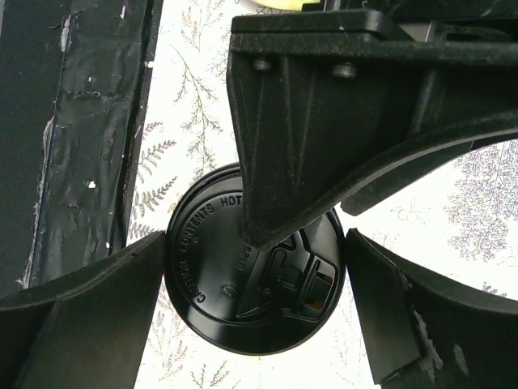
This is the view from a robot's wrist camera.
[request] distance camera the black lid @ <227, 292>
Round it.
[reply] 14 centimeters
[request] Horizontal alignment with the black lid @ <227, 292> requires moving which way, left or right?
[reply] left
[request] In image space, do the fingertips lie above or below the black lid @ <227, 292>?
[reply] above
